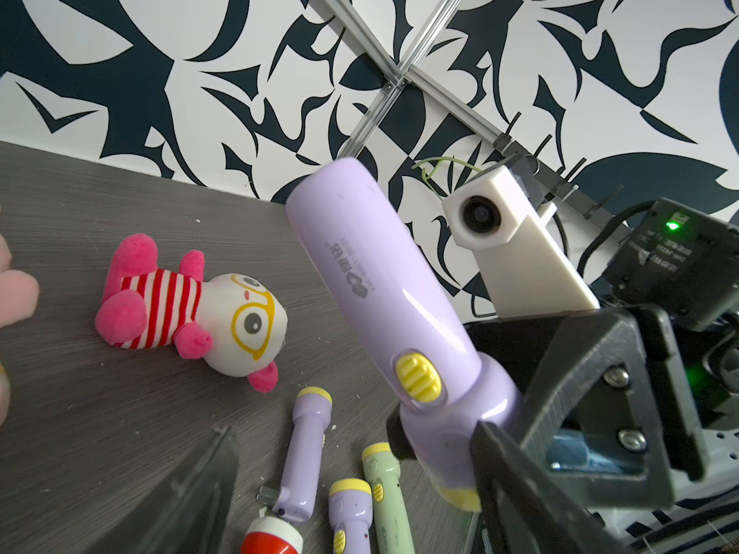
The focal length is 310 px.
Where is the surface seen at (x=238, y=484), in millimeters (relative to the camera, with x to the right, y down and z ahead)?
(-124, 181, 288)

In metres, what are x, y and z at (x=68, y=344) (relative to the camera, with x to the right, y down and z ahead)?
(-0.275, 0.057, 0.266)

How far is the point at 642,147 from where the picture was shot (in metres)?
0.622

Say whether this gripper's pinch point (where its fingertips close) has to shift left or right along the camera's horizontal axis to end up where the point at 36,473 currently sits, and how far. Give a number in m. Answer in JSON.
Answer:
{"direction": "left", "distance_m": 0.225}

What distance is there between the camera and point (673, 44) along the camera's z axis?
0.598 metres

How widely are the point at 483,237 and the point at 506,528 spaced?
0.376ft

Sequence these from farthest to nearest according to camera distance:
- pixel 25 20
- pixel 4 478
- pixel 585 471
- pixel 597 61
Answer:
pixel 597 61 → pixel 25 20 → pixel 4 478 → pixel 585 471

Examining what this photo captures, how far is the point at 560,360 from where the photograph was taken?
0.117 metres

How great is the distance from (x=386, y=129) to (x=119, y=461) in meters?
0.843

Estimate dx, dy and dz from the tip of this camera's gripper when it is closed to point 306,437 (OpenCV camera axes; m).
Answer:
(-0.062, 0.114, 0.237)

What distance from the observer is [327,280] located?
0.352ft

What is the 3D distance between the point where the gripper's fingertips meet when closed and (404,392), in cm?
2.3

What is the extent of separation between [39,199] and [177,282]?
0.709 ft

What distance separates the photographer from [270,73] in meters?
0.575

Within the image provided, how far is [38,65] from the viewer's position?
35.2cm

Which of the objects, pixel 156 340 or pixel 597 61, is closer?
pixel 156 340

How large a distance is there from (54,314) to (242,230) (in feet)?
1.136

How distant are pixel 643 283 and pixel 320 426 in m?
0.312

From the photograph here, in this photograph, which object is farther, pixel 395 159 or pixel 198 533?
pixel 395 159

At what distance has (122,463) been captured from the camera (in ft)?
0.786

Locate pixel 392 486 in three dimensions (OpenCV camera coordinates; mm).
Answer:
(25, 228, 370)

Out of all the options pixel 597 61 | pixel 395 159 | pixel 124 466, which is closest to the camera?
pixel 124 466

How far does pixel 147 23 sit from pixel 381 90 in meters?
0.560

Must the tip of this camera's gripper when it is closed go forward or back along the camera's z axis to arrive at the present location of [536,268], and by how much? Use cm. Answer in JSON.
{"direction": "forward", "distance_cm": 6.7}

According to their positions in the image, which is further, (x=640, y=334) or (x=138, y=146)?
(x=138, y=146)

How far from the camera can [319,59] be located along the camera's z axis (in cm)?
63.1

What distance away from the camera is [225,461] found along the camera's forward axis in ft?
0.281
